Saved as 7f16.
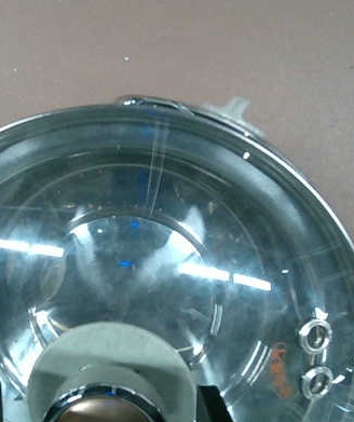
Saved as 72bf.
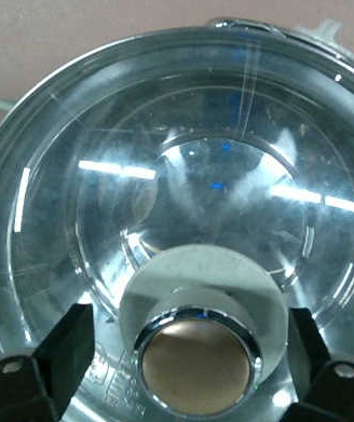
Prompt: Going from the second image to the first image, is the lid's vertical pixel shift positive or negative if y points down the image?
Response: positive

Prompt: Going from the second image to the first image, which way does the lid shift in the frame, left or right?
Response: left

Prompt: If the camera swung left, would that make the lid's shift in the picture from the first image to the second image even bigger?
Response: yes

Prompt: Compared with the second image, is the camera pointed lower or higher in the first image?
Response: higher

